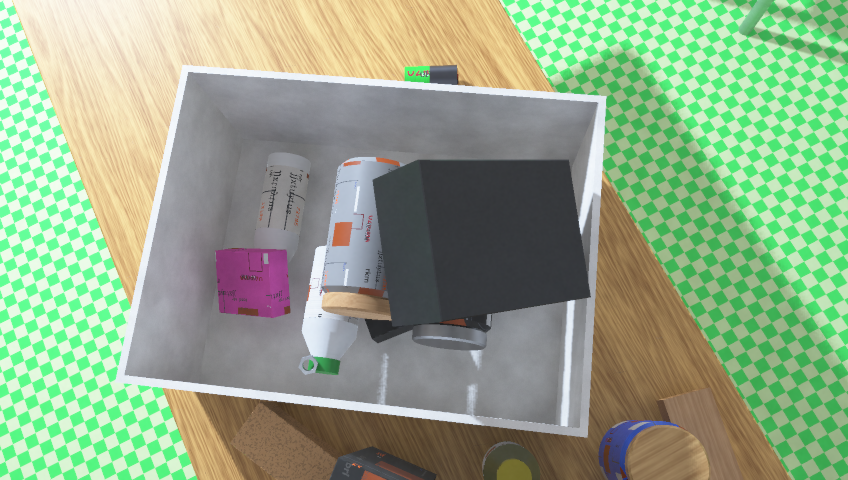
Prompt: How far is the box near (284, 445) from the surface at (528, 189)?
Response: 356 mm.

Prompt: From the bottle near (282, 203), how far is the surface at (437, 361)?
Response: 239 mm.

Prompt: Looking at this photo, what's the depth of the bottle near (282, 203)?
Response: 752 mm.

Prompt: What depth does the camera see the box near (284, 445) at?
Response: 691 mm.

